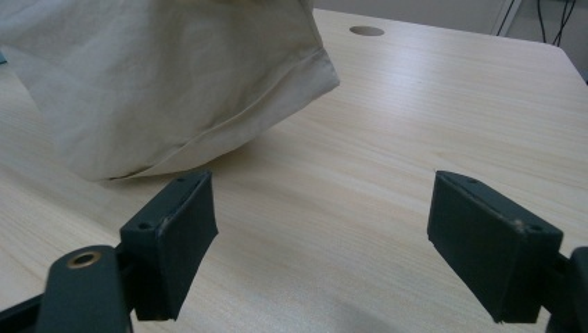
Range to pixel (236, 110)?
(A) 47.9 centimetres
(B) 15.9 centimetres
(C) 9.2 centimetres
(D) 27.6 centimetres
B
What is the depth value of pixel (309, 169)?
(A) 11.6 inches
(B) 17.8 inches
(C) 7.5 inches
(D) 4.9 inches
C
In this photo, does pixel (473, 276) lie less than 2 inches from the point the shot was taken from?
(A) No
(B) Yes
A
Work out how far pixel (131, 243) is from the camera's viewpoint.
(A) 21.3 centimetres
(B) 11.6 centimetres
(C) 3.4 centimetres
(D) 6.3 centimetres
D
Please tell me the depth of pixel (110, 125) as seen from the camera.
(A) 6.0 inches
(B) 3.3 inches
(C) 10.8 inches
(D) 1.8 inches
A
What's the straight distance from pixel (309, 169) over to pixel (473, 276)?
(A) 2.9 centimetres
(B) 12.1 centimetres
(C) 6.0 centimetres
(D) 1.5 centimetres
B
